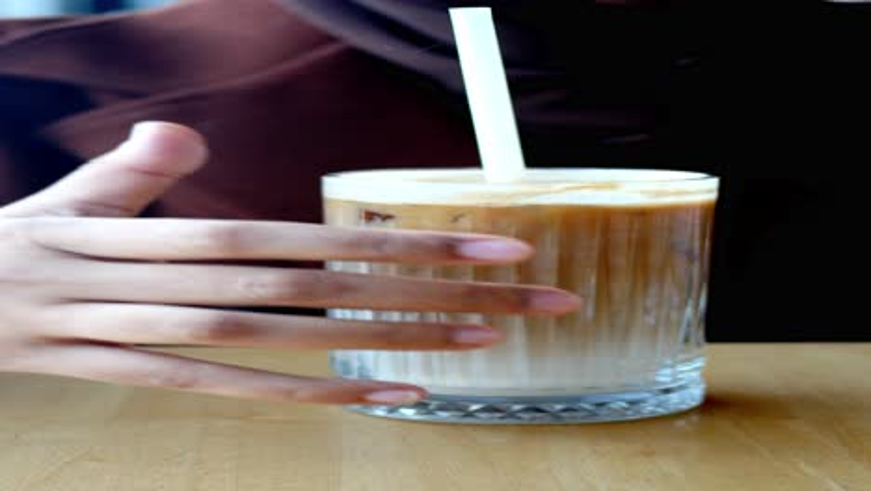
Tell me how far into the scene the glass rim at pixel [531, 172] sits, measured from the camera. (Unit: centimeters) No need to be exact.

45 cm

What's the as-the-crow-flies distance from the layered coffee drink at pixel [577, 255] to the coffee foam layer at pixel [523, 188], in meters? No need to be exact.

0.02 m

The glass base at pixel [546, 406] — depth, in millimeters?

412 mm

